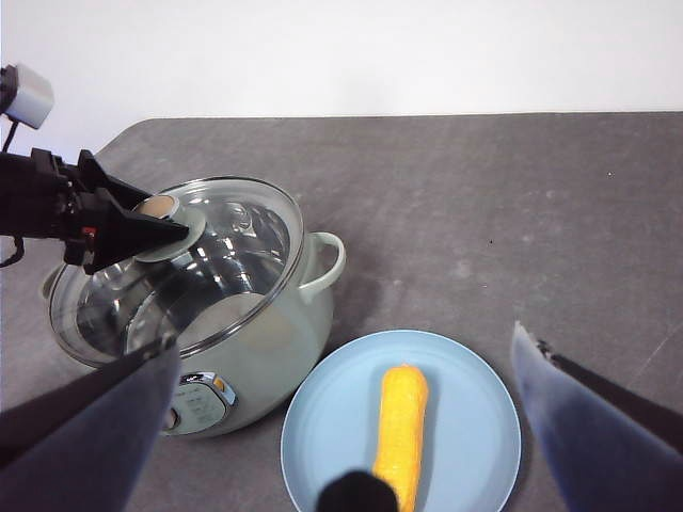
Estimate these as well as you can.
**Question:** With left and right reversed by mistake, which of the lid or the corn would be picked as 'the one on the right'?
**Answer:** The lid

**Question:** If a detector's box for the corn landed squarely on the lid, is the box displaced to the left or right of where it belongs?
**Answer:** Left

